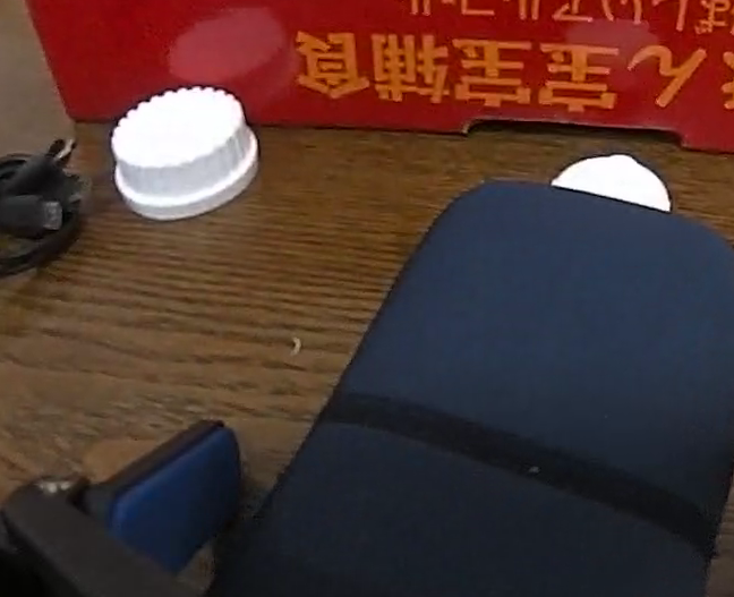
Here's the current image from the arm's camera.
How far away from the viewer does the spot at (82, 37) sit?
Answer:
approximately 0.235 m
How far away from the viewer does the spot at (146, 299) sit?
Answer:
approximately 0.202 m
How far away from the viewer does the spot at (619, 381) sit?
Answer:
approximately 0.125 m
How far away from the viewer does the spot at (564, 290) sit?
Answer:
approximately 0.142 m
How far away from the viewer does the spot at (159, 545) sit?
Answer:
approximately 0.112 m
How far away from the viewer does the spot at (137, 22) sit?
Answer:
approximately 0.226 m
